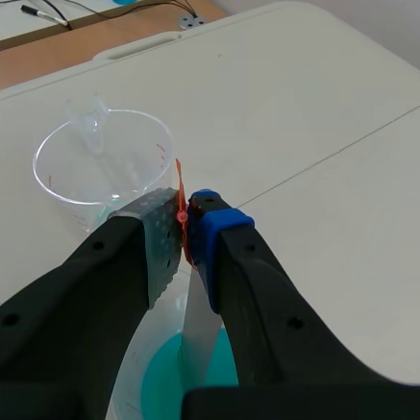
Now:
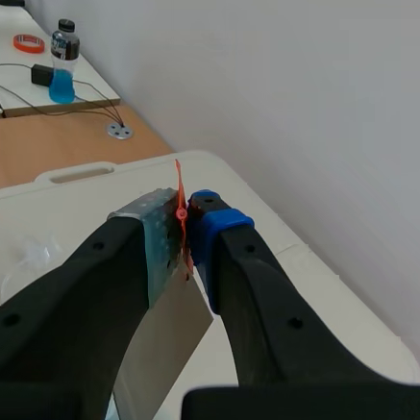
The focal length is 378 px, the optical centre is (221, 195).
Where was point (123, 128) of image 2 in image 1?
[196, 18]
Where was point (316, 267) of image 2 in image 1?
out of view
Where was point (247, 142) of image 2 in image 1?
out of view
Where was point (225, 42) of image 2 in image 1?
out of view
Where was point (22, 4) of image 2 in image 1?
out of view
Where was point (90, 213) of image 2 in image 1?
[157, 87]
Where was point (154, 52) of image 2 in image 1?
out of view
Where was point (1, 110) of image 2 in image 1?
[65, 22]
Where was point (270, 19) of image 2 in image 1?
out of view
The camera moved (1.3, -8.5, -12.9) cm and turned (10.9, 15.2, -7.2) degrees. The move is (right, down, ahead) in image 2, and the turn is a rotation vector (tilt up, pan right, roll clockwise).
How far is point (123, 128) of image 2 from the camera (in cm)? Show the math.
Match in image 1: (196, 18)
Lens distortion: small
Without the rotation = (196, 18) rotated by (-10.9, -15.2, 7.2) degrees = (114, 86)
Parallax in y = 86 - 128 = -42 px
Pixels from centre = 86 - 195 = -109 px
Depth = (focal length * move down - pixels from centre * move ahead) / parallax = (378 * (-8.5) - (-109) * (-12.9)) / (-42) = (-3213 - 1406.1) / (-42) = -4619.1 / (-42) = 110.0 cm
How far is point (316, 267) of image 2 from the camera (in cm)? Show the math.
Match in image 1: out of view, so can't triangulate
Depth: about 62.0 cm
